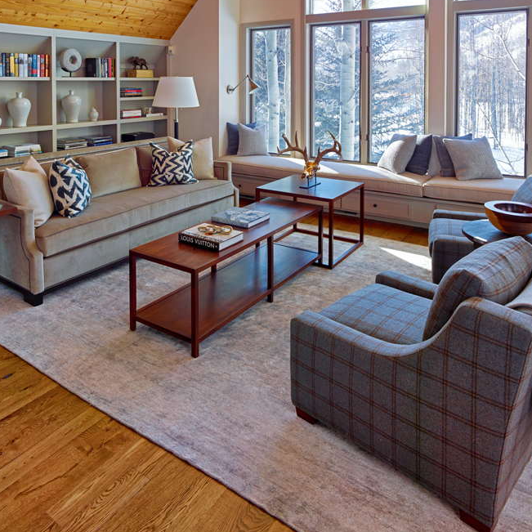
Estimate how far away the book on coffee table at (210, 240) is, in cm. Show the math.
Endpoints: (183, 230), (237, 242)
Physical size ≈ 32.9 cm
Size in pixels = sqrt((237 - 183)^2 + (242 - 230)^2) = 55 px
Focal length ≈ 530 px
Depth = focal length * physical size / size in pixels = 530 * 32.9 / 55 = 317.0 cm
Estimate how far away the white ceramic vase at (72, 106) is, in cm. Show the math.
Endpoints: (71, 89), (71, 122)
Physical size ≈ 36.0 cm
Size in pixels = 122 - 89 = 33 px
Depth = focal length * physical size / size in pixels = 530 * 36.0 / 33 = 578.2 cm
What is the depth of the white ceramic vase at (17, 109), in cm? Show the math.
Endpoints: (19, 92), (19, 127)
Physical size ≈ 34.3 cm
Size in pixels = 127 - 92 = 35 px
Depth = focal length * physical size / size in pixels = 530 * 34.3 / 35 = 519.4 cm
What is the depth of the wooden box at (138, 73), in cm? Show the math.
Endpoints: (126, 73), (153, 73)
Physical size ≈ 32.6 cm
Size in pixels = 153 - 126 = 27 px
Depth = focal length * physical size / size in pixels = 530 * 32.6 / 27 = 639.9 cm
